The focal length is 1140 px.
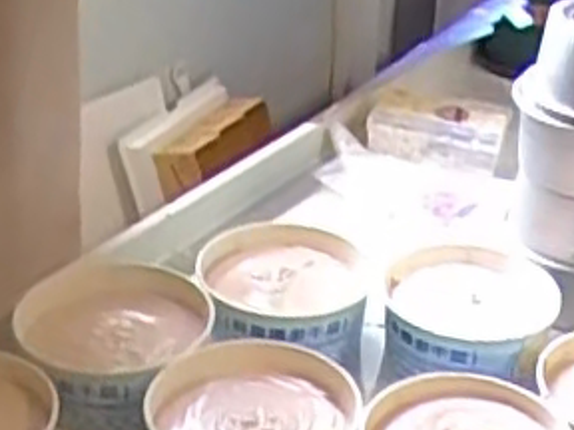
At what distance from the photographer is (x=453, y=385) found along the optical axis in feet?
2.888

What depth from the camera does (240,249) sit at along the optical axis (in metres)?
1.060

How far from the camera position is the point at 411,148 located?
4.333 ft

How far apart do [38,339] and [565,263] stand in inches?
18.49

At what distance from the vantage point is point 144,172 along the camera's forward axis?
1.303m

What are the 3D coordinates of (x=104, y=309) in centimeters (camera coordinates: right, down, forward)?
(-15.3, 8.0, 97.2)

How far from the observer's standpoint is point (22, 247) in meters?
1.108

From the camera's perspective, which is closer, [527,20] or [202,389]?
[202,389]

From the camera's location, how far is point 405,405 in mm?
870

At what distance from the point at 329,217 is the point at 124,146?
24.5 cm

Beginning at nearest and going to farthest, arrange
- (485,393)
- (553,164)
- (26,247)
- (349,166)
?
(485,393) → (553,164) → (26,247) → (349,166)

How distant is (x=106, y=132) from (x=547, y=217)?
0.519 m

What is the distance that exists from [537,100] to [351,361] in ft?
0.924

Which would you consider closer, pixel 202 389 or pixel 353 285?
pixel 202 389

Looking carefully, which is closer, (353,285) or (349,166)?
(353,285)

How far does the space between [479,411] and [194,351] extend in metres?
0.229

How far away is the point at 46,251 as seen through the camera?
112.7 centimetres

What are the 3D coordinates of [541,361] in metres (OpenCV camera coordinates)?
(0.208, 0.120, 0.916)

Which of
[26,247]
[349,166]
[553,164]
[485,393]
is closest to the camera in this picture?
[485,393]

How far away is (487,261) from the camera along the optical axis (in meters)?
1.061

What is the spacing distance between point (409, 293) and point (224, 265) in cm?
17.1

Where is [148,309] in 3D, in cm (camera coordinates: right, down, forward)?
(-11.7, 8.0, 97.3)

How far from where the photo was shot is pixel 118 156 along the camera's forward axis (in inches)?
51.16
